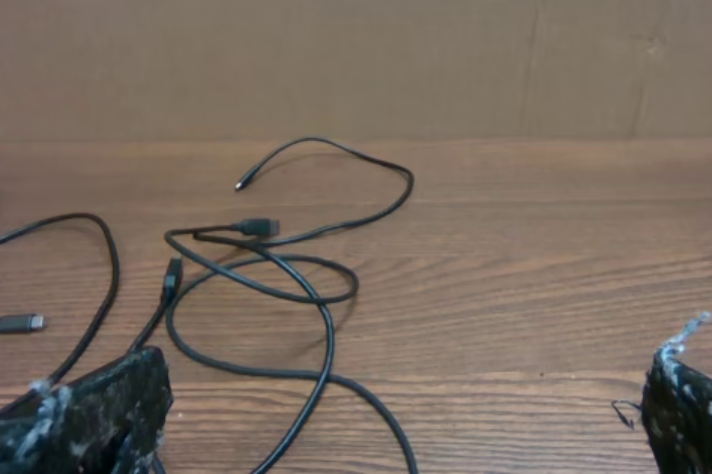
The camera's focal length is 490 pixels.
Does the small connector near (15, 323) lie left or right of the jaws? Easy: left.
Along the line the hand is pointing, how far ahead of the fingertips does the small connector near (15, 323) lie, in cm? Roughly 18.6 centimeters.
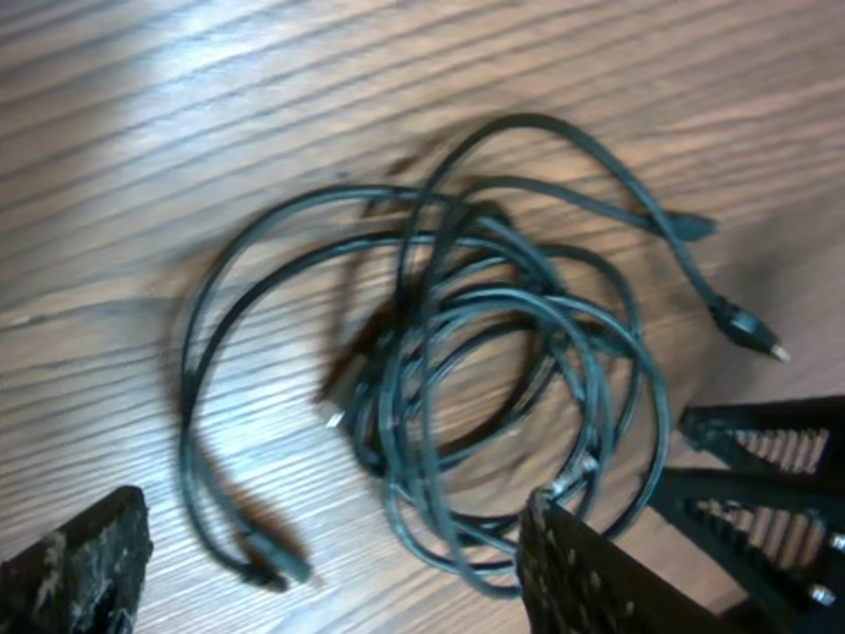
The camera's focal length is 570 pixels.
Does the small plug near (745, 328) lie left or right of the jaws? Easy: right.
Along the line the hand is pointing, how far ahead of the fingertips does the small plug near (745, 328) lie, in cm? Roughly 14.9 centimeters.
